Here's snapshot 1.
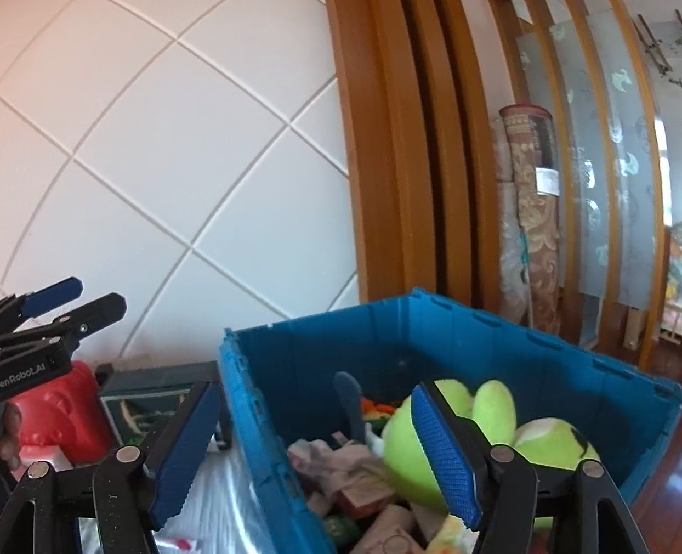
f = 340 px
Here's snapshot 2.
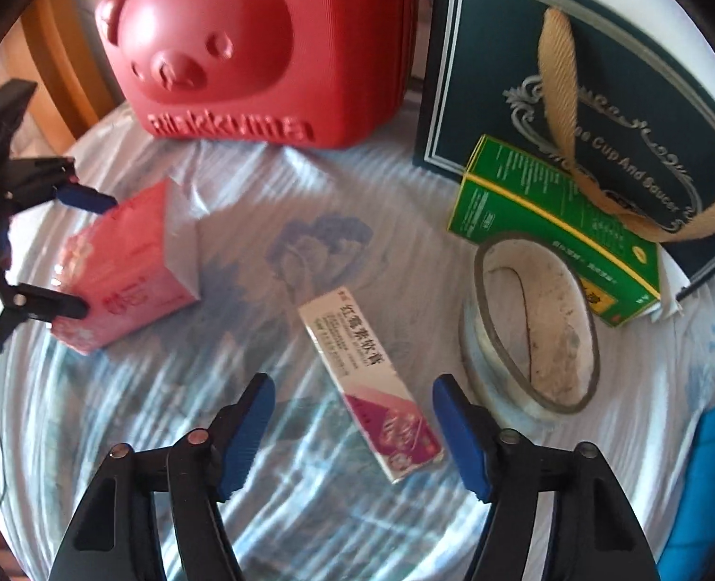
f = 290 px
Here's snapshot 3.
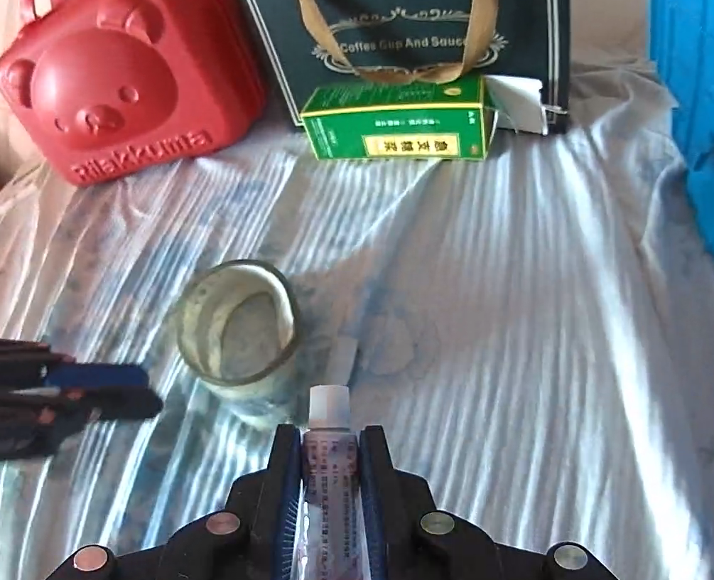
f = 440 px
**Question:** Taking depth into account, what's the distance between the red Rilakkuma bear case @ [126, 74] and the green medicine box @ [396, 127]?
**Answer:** 256 millimeters

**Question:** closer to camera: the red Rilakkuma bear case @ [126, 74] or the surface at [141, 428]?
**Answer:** The surface at [141, 428]

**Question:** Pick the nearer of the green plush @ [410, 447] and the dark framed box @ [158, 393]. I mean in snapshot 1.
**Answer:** The green plush

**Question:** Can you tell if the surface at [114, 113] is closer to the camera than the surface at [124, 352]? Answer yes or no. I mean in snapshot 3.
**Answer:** No

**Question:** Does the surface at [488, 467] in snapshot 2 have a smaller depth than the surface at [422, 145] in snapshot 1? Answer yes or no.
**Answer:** Yes

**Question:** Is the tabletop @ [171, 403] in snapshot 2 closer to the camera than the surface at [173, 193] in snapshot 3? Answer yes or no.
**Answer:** Yes

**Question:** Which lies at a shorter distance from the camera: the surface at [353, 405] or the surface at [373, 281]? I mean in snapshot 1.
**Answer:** The surface at [353, 405]

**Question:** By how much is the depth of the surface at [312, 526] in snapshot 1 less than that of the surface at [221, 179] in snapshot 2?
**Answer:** 48 millimeters

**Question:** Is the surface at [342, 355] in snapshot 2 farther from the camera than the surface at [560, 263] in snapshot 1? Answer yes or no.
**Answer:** No

